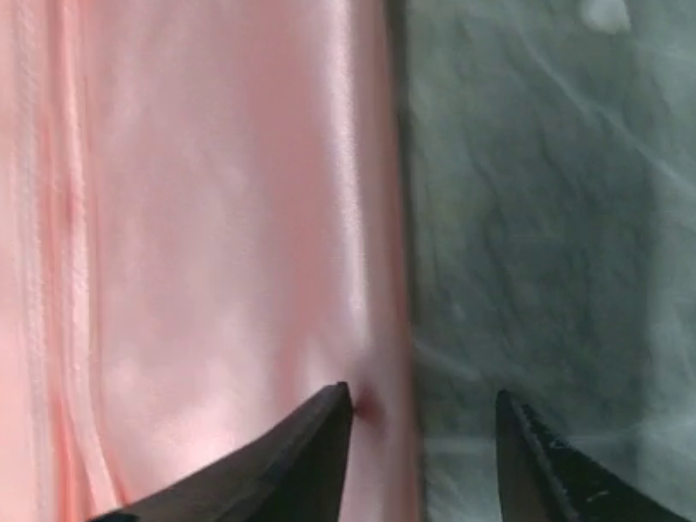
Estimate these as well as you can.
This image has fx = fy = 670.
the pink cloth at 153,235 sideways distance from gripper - Left 0.070 m
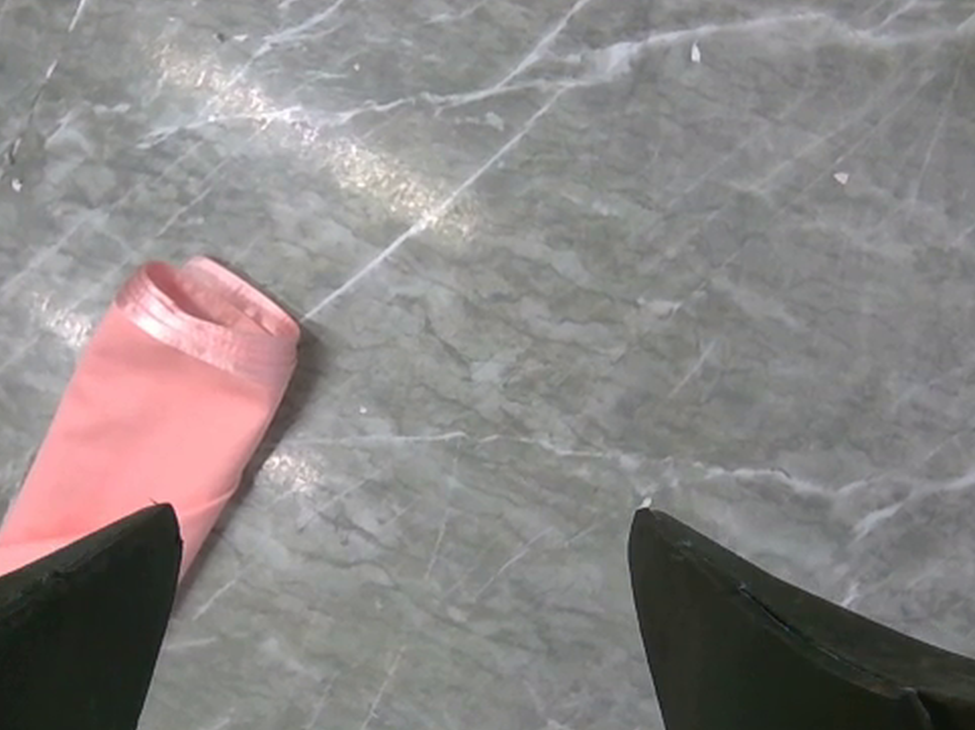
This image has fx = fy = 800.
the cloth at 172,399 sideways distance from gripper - Left 0.107 m
